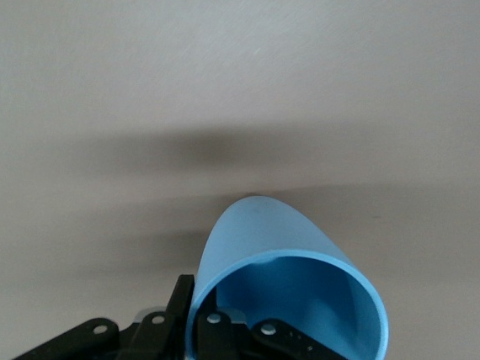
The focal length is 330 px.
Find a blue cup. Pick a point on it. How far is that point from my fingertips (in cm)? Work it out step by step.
Where the fingertips would meet: pixel (195, 294), depth: about 16.4 cm
Blue cup: pixel (274, 267), depth: about 23.5 cm
Forward = object depth - fingertip depth = 23.5 - 16.4 = 7.1 cm
Right of the fingertips: about 5.2 cm
Down from the fingertips: about 0.8 cm
Total distance = sqrt(forward^2 + right^2 + down^2) = sqrt(7.1^2 + 5.2^2 + 0.8^2) = 8.8 cm
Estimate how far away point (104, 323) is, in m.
0.113
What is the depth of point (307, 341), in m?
0.103
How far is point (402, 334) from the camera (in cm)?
26.1
